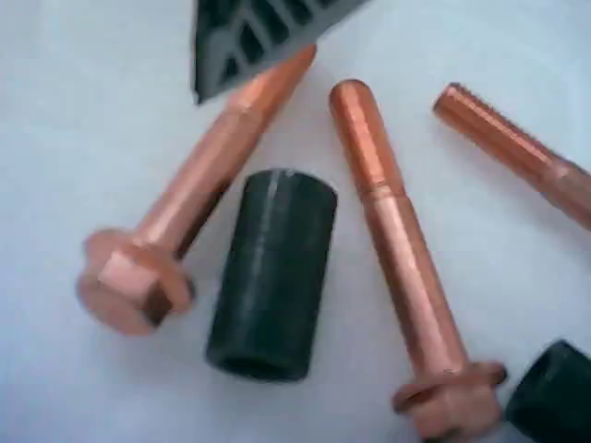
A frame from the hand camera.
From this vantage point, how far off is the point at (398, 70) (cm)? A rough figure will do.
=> 16 centimetres from the camera.
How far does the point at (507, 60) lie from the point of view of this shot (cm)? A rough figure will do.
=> The depth is 16 centimetres.
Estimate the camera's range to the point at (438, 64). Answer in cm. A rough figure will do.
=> Maybe 16 centimetres.
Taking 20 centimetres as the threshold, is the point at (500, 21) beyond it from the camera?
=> no
